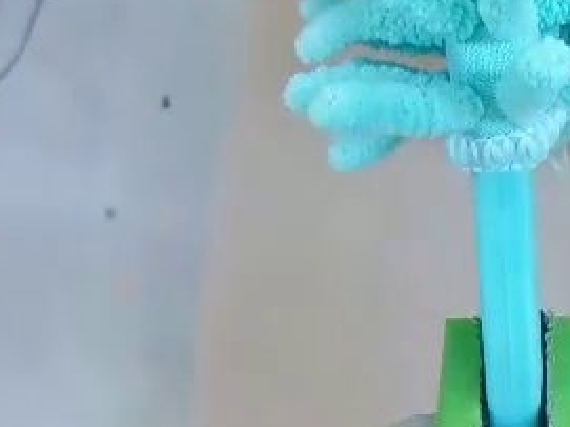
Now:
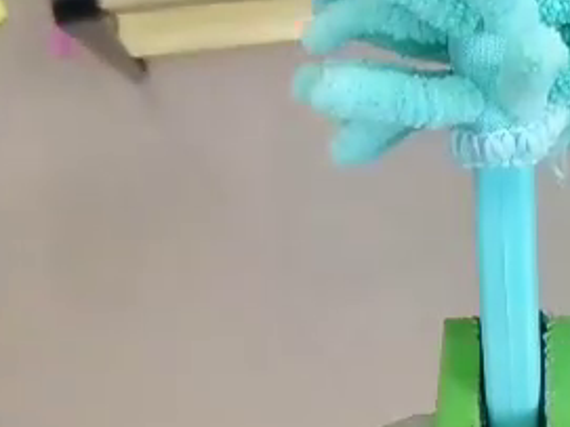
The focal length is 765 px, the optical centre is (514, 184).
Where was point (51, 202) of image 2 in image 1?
[366, 240]
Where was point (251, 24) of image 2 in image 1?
out of view
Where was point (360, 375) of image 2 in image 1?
out of view
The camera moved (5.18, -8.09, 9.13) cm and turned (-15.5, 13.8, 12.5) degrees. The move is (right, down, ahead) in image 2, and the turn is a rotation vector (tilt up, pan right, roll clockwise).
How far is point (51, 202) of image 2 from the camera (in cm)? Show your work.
Match in image 1: (366, 240)
Lens distortion: too large to triangulate
Depth by eye: about 43.8 cm
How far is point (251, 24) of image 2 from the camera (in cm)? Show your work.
Match in image 1: out of view, so can't triangulate
Depth by eye: about 33.2 cm
